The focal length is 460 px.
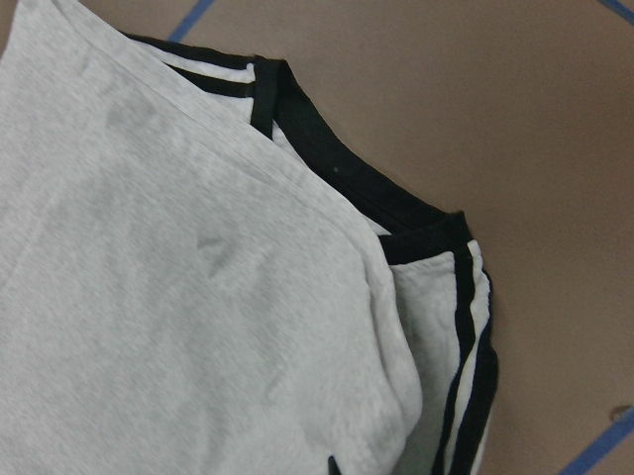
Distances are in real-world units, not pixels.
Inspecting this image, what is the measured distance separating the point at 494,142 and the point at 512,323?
11.6 centimetres

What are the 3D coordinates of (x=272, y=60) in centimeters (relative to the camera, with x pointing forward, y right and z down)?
(32.5, -3.2, -12.4)

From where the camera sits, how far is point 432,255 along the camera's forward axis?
0.960 feet

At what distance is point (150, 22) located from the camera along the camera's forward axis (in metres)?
0.344

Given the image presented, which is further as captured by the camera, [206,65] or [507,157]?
[206,65]

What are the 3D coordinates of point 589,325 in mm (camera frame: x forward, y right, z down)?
(277, 164, 54)

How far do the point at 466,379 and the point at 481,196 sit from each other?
0.378 feet

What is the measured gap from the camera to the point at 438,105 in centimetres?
30.4

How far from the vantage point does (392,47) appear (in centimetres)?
31.3

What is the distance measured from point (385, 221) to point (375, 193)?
0.065ft

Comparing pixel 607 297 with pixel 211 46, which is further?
pixel 211 46

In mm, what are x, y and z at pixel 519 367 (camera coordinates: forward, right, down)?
(284, 125, 82)

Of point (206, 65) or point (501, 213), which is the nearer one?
point (501, 213)

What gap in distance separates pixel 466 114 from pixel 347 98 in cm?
8.0

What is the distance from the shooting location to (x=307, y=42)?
0.324 m

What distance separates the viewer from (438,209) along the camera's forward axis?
29.6cm

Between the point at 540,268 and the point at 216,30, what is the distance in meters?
0.278

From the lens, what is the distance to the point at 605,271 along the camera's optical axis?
10.90 inches

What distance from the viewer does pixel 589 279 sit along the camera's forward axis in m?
0.278

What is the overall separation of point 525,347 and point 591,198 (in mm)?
101

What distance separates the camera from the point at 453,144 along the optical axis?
0.986 ft
